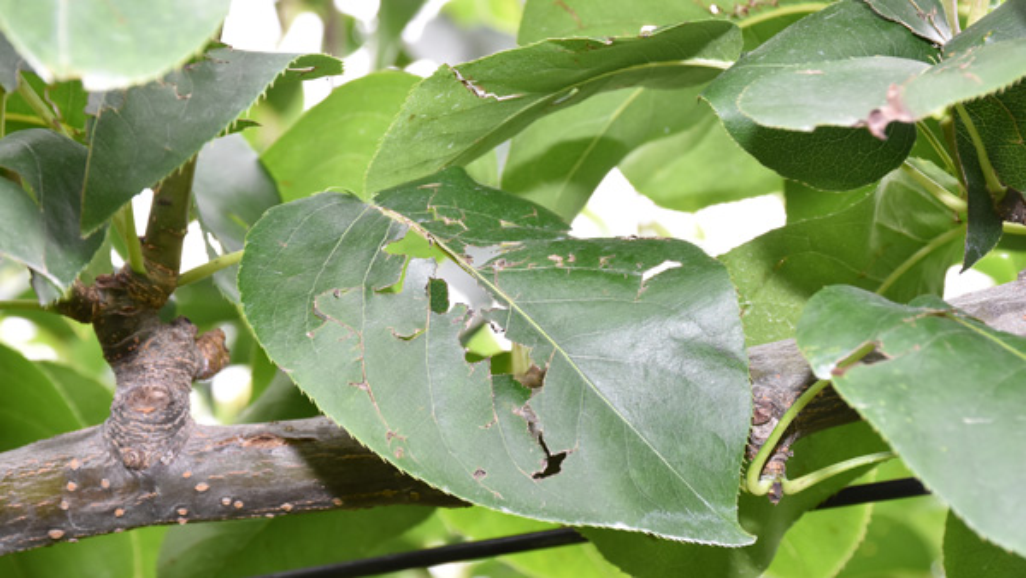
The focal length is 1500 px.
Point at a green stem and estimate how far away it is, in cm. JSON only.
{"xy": [782, 428], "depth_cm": 27.4}
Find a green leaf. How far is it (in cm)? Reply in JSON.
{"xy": [551, 306], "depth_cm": 28.1}
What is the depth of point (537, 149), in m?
0.390
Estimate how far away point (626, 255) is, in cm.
28.5
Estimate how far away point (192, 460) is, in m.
0.298
